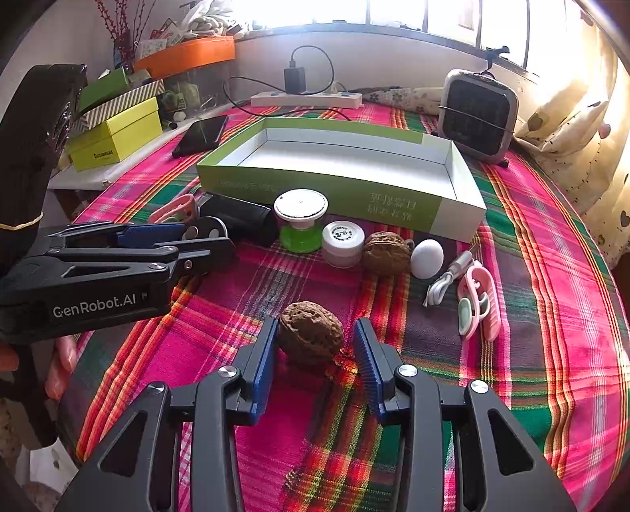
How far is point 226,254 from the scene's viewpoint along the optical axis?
13.7 centimetres

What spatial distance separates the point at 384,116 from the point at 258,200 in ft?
1.189

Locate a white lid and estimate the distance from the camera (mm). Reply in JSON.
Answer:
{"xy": [301, 211], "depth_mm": 147}

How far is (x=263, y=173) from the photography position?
17.9cm

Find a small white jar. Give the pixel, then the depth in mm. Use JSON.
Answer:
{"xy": [342, 243], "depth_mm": 146}

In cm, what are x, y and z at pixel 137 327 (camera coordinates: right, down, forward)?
(-11.5, 4.5, 12.5)

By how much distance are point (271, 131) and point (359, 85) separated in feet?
1.241

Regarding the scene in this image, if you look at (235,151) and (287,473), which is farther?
(235,151)

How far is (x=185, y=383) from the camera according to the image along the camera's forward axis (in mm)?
104

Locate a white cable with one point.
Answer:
[444,283]

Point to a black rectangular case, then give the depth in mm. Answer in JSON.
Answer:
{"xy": [240, 219], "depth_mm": 156}

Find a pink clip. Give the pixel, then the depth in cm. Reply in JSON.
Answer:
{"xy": [482, 307], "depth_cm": 12.2}

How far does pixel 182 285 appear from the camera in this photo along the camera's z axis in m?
0.148

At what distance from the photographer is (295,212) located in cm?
14.5

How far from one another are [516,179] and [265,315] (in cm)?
39.0

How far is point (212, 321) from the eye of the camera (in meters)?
0.130

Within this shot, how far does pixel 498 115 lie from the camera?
22.4 cm

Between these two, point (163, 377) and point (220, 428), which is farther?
point (163, 377)

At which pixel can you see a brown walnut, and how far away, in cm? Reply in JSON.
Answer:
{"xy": [310, 335], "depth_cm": 10.4}

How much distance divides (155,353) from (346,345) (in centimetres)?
11.1

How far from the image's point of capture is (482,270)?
130mm

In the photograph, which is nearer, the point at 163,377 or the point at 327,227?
the point at 163,377

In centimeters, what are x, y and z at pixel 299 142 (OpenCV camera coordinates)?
(-2.0, -14.7, 29.5)
